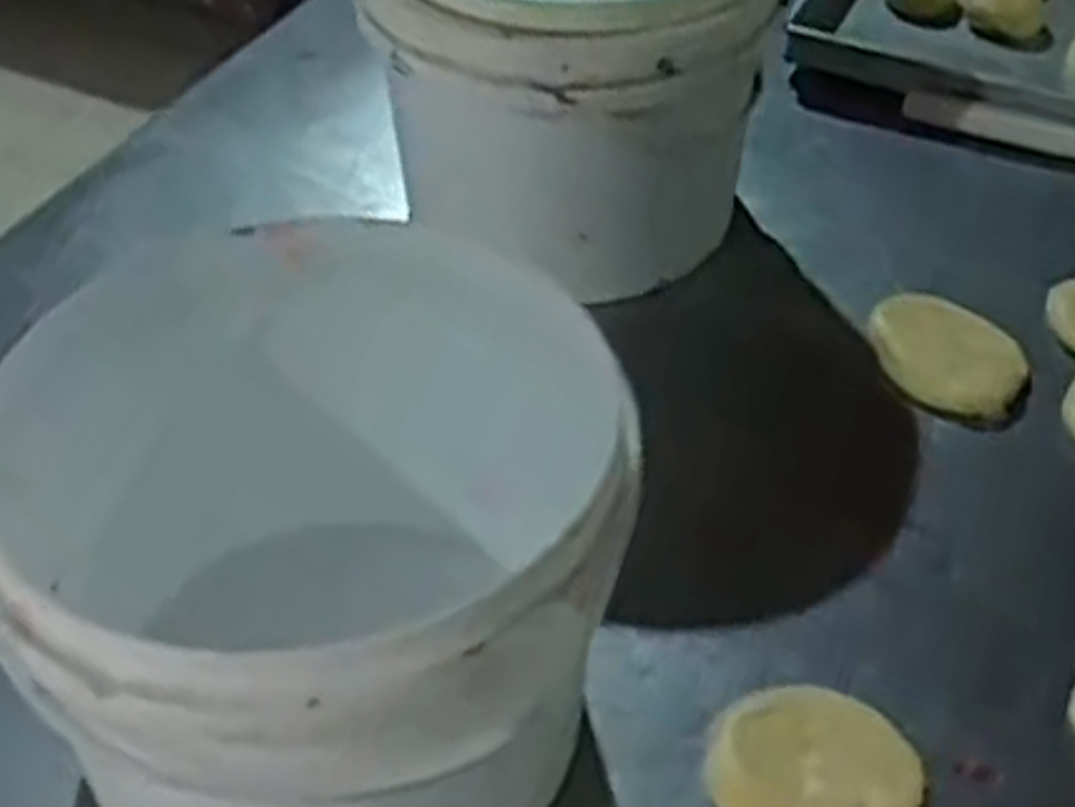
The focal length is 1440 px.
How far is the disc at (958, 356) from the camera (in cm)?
75.2
